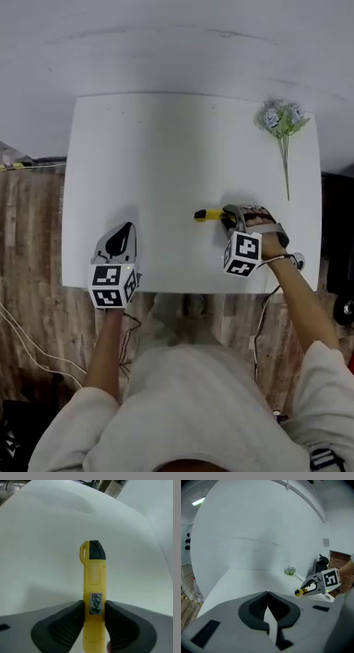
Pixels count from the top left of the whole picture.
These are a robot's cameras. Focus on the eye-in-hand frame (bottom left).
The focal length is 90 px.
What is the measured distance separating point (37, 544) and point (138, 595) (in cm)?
24.8

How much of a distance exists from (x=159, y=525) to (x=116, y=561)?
0.39 metres

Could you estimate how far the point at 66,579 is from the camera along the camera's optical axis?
0.492ft

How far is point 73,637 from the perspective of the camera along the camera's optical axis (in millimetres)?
90

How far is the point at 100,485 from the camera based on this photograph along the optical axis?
1.57 meters

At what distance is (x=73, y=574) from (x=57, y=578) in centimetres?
2.8

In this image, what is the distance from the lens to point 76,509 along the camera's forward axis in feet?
0.74

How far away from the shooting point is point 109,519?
26.0 cm

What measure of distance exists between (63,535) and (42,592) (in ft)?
0.39

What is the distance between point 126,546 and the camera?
0.24 m

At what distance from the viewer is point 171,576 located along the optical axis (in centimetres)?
27.6

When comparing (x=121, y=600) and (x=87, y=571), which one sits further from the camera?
(x=121, y=600)

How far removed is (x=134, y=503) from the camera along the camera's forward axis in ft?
1.71

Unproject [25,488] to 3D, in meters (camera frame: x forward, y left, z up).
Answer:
(0.194, 0.205, 0.243)

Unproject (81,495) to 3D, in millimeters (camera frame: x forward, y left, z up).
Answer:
(265, 24, 257)

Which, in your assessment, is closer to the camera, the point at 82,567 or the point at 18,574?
the point at 18,574

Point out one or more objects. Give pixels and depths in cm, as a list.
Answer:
- yellow utility knife (94, 584): 10.9 cm

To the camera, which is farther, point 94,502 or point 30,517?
point 94,502
